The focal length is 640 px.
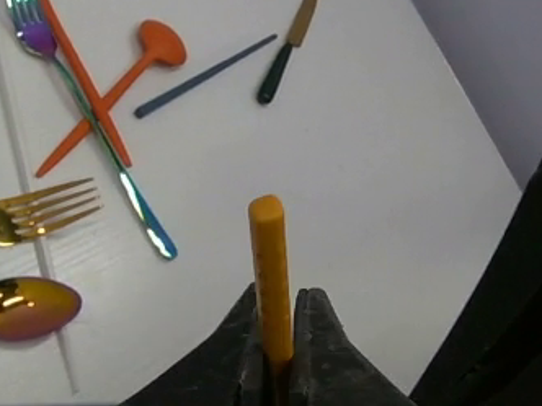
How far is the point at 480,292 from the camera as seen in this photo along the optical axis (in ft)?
0.593

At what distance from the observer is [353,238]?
53.9cm

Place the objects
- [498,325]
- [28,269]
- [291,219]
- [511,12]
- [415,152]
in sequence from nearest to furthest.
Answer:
1. [498,325]
2. [28,269]
3. [291,219]
4. [415,152]
5. [511,12]

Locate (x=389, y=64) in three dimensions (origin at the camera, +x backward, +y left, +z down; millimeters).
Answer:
(-689, -129, -150)

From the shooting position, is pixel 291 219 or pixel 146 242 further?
pixel 291 219

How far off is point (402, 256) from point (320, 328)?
47.3 centimetres

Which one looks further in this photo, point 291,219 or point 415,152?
point 415,152

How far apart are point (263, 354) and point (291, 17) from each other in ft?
1.807

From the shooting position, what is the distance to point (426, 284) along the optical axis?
0.577m

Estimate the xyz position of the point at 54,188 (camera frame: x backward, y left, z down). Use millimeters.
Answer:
(-384, 126, -8)

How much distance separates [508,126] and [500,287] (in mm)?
694

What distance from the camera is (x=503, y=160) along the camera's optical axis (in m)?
0.831

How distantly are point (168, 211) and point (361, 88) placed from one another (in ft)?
0.932

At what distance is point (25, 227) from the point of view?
1.206 ft

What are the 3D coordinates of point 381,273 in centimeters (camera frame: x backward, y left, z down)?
(-54.4, -9.5, 6.1)

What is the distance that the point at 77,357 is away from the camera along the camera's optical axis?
1.174ft

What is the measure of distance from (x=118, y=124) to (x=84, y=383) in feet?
0.573

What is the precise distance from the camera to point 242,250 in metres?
0.461

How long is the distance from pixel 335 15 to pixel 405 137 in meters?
0.146

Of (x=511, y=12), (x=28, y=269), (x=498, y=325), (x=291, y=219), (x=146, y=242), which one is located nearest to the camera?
(x=498, y=325)

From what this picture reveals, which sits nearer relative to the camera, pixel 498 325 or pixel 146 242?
pixel 498 325

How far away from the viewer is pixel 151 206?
16.86 inches

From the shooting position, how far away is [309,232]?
51.0cm
